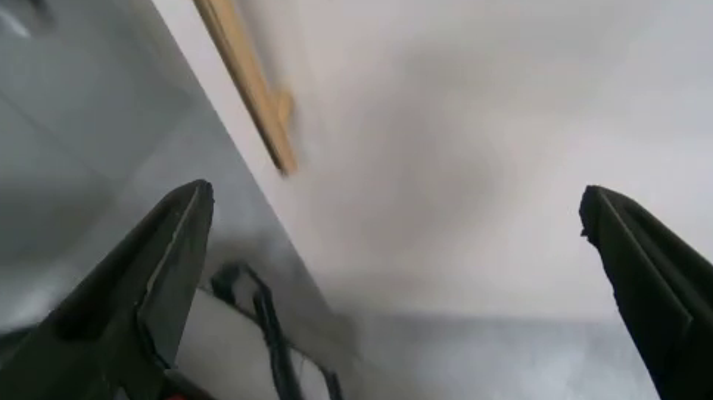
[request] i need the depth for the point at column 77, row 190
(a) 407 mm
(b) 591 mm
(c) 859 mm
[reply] (c)
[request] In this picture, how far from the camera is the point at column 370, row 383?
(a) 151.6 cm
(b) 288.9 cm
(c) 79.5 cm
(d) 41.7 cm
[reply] (c)
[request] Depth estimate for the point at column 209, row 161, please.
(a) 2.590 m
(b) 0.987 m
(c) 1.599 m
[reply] (b)
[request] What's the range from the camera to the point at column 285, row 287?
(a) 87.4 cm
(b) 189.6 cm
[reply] (a)
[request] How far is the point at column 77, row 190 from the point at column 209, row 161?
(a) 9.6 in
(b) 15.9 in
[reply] (a)
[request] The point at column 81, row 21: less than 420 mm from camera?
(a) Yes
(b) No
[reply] (b)
